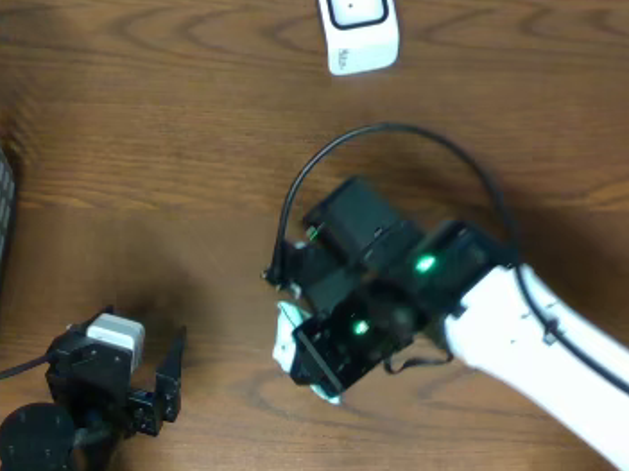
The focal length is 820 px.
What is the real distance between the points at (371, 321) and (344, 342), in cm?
3.9
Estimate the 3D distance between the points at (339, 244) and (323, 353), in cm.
10.0
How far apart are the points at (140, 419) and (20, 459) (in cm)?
15.2
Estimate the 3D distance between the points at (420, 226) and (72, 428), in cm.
30.0
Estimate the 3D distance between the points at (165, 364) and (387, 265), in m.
0.247
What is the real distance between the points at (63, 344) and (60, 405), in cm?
11.3
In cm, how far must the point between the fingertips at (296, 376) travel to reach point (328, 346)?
10.4
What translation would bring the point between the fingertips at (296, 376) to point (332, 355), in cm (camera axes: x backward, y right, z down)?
9.5, 3.0, -3.2
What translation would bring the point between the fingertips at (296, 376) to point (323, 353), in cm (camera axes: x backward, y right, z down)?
9.9, 2.3, -3.4
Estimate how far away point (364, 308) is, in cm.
65.1
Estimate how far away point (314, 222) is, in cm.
62.8
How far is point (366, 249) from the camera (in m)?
0.602
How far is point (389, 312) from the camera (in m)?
0.551
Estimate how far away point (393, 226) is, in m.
0.599
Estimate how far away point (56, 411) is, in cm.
62.1
